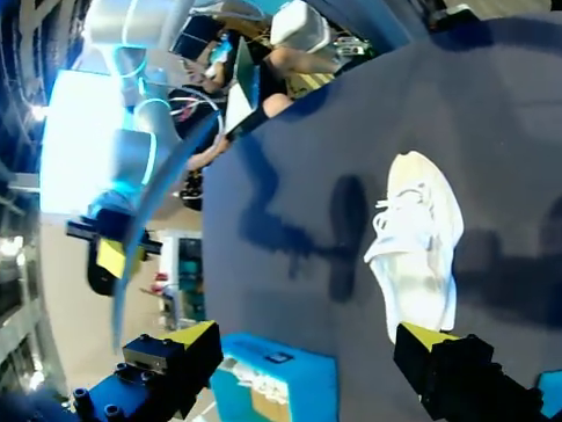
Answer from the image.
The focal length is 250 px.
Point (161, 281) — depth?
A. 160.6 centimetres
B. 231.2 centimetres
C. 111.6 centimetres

A

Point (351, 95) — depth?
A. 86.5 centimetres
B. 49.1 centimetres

B

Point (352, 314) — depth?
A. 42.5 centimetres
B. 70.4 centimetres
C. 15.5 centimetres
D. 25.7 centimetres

A

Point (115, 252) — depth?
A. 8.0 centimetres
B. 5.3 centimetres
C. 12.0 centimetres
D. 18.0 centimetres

D

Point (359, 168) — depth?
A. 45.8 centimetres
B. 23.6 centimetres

A

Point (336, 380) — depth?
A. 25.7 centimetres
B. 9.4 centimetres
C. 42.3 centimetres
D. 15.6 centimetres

C

